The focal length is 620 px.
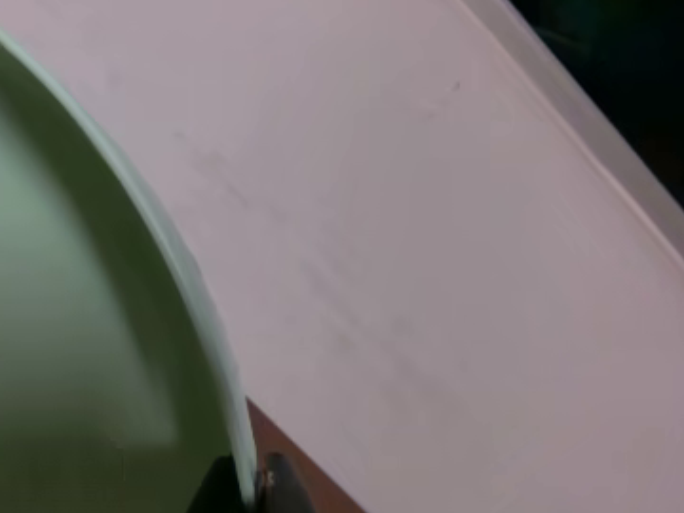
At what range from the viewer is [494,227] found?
495 millimetres

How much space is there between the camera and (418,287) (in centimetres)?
51.8

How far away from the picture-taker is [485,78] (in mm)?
457

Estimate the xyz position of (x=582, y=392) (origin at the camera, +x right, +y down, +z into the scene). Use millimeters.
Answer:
(195, 113, 542)

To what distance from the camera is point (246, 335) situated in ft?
1.807

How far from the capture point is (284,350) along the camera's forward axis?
0.553 m

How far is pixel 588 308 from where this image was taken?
515 millimetres

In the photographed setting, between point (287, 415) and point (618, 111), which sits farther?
point (287, 415)

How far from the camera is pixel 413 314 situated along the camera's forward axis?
528mm

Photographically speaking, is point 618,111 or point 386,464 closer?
point 618,111

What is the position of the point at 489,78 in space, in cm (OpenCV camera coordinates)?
(10.0, -12.4, 45.8)

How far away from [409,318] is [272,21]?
0.846ft

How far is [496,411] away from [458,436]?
0.042 metres

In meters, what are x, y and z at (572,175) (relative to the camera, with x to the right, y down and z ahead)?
(0.164, -0.058, 0.480)

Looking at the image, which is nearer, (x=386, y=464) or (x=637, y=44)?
(x=637, y=44)

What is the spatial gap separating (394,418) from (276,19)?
353 millimetres

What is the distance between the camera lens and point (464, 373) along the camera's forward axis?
0.543 m

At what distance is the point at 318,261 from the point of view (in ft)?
1.696

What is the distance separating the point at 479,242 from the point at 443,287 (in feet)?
0.153

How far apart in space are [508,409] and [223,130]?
0.337 m

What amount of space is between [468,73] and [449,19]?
3.9cm
